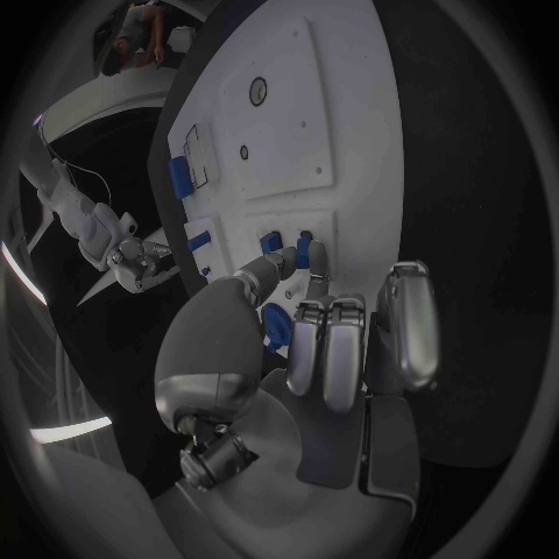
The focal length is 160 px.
What's the range from the camera to the point at <395, 161>? Seen from the camera, the point at <395, 161> lies at a depth of 7.5 cm.
How far is the point at <273, 110> from me, looking through this camera? Seen from the camera, the point at <273, 110> lies at a depth of 9.9 cm.
how far away is the point at <289, 203> from the point at <326, 263> In the real scene, the point at <326, 263> and the point at <289, 203> are separated by 5.7 cm, point to point.
Next: the point at <332, 170> or the point at <326, 263>, which is closer to the camera? In the depth comparison of the point at <332, 170> and the point at <326, 263>, the closer one is the point at <332, 170>.
